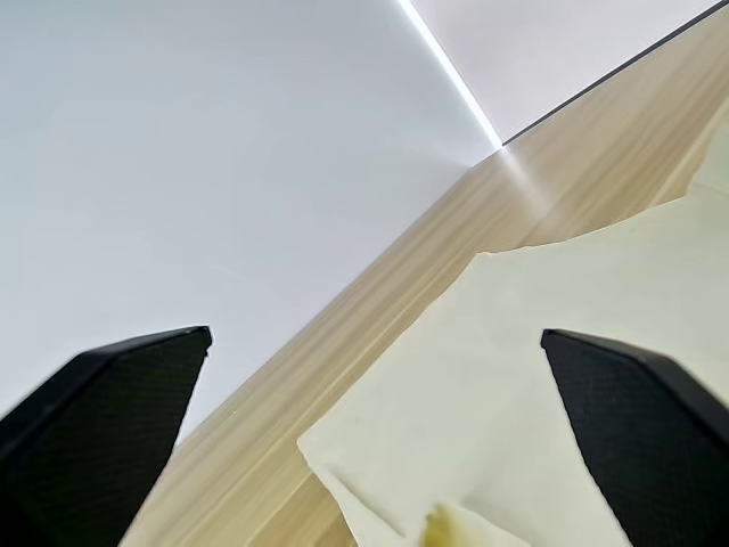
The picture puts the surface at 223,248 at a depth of 0.662 m.
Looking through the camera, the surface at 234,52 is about 0.652 m away.
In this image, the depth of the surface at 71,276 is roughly 0.575 m.
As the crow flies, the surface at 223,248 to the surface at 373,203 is 0.329 m.
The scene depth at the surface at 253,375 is 0.683 m.
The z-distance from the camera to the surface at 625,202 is 0.300 m.
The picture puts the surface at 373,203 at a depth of 0.773 m.
